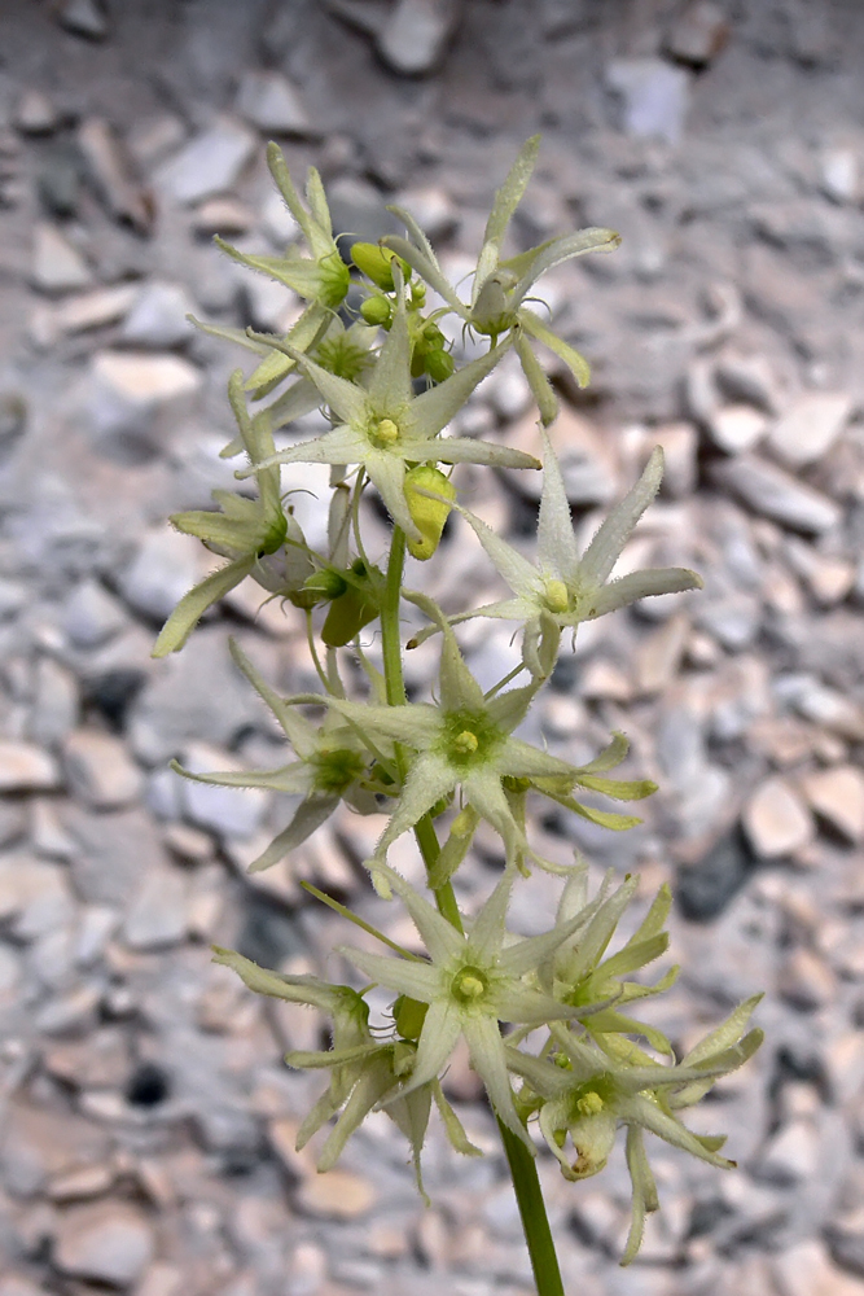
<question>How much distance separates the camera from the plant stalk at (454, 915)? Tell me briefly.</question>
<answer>10 cm, roughly.</answer>
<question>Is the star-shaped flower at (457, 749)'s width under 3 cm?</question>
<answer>Yes.</answer>
